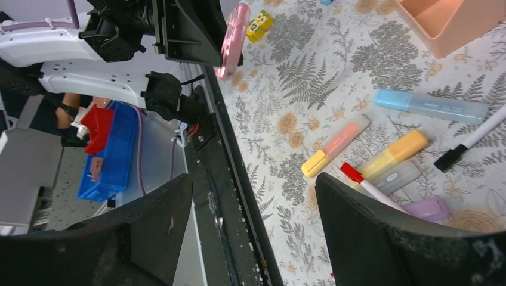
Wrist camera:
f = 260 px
Question: Is the yellow highlighter at (412, 143) too wide for the jaws at an opening of 5.1 centimeters?
Answer: no

Question: Which horizontal direction does the orange highlighter at (327, 153) take toward the purple highlighter at (429, 208) in this image, right or left?
Answer: right

Question: Imagine someone sliding the orange highlighter at (327, 153) over to the yellow highlighter at (412, 143). Right or left, in the image?
Answer: right

Question: To be placed on the purple highlighter at (429, 208), does the yellow highlighter at (412, 143) have to go down or up in the frame?
Answer: down

Question: which way does the purple highlighter at (429, 208) move in the image to get to the orange highlighter at (327, 153), up or down?
Answer: up

